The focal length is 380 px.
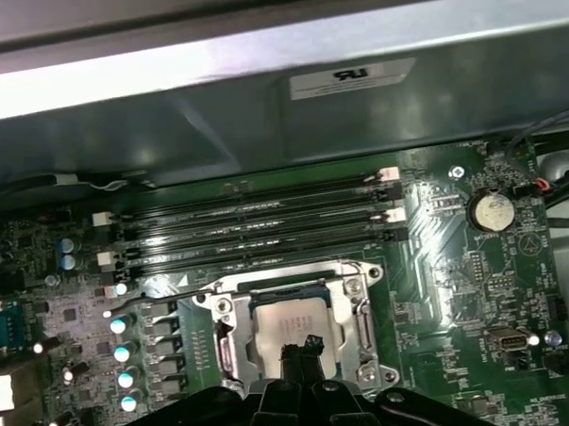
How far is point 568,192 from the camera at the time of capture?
0.700 ft

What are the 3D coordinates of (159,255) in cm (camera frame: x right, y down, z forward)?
(-6.9, 2.4, 20.7)

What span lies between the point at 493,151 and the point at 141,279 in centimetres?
20.7

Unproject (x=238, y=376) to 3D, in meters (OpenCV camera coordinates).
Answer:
(-0.024, 0.086, 0.195)

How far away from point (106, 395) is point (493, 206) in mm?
237

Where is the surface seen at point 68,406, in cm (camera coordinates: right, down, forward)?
(-12.2, 11.0, 20.6)

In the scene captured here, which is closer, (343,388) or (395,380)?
(343,388)

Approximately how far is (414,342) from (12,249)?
0.766 ft

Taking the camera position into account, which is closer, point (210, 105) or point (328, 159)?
point (210, 105)

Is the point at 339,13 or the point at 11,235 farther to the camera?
the point at 11,235

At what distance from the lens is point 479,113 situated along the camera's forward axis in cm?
15.8

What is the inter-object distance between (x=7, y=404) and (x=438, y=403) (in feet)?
0.650

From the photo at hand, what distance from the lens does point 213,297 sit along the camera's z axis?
20.3cm

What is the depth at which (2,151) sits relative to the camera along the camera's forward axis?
0.120 m

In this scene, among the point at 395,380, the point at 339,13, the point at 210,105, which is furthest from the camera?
the point at 395,380

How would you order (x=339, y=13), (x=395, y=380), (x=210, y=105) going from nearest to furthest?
(x=339, y=13) < (x=210, y=105) < (x=395, y=380)

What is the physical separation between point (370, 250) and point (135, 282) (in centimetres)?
13.2

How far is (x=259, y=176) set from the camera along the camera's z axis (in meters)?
0.208

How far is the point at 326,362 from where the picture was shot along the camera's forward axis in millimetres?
195

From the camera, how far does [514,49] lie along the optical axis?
0.094 m

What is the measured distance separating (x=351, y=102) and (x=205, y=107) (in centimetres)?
4.5

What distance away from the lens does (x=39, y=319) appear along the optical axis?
20.9 cm

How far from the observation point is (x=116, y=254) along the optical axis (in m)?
0.193
